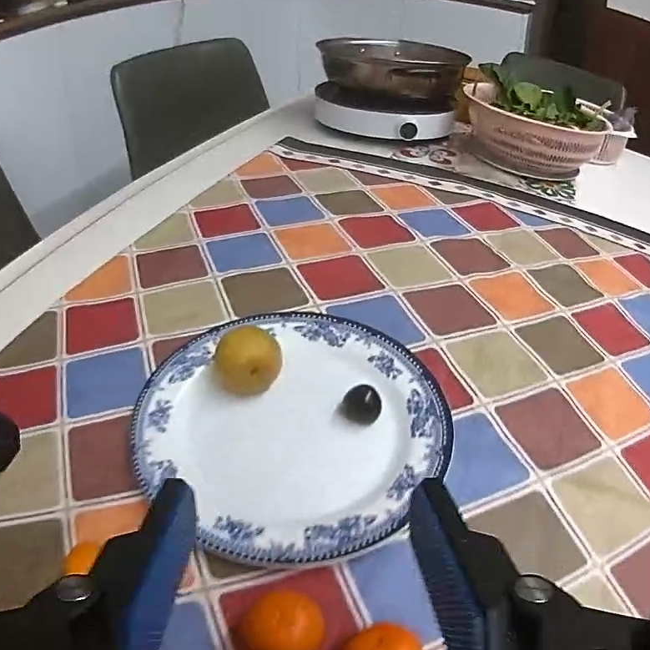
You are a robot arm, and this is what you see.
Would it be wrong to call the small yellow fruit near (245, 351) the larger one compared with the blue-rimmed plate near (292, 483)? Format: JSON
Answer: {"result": "yes"}
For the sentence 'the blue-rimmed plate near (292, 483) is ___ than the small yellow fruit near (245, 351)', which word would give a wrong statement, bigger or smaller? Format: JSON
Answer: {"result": "smaller"}
